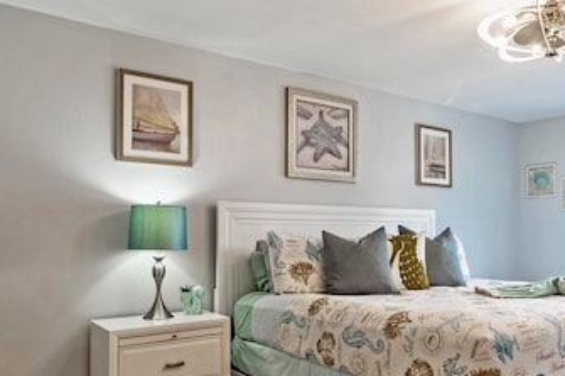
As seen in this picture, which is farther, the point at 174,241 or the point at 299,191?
the point at 299,191

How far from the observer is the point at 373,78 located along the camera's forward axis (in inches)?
155

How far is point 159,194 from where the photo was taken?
3.22m

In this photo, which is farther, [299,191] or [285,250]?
[299,191]

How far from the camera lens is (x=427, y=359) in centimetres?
183

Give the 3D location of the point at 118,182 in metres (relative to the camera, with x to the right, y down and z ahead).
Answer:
(-0.93, -0.02, 3.10)

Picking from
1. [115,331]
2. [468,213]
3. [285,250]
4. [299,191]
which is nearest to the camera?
[115,331]

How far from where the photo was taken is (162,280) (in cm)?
313

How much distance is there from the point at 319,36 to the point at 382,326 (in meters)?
1.83

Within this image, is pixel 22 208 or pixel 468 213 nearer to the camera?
pixel 22 208

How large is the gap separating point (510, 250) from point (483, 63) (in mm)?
2360

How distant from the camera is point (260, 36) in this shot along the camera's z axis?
3.18 m

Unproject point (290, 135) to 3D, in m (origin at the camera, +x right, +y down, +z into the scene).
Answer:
(0.08, -0.37, 3.73)

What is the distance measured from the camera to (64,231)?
9.59 feet

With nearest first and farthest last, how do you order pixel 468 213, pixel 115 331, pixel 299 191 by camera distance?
pixel 115 331
pixel 299 191
pixel 468 213

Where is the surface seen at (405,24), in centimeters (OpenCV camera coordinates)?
(71, -93, 292)

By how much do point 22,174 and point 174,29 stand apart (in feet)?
3.77

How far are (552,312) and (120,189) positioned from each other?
2.38 m

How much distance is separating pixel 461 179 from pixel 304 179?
179cm

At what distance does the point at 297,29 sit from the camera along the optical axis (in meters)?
3.06

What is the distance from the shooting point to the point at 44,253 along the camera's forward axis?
2861 mm

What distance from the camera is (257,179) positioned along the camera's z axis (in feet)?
11.8

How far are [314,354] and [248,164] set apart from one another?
1.52 m
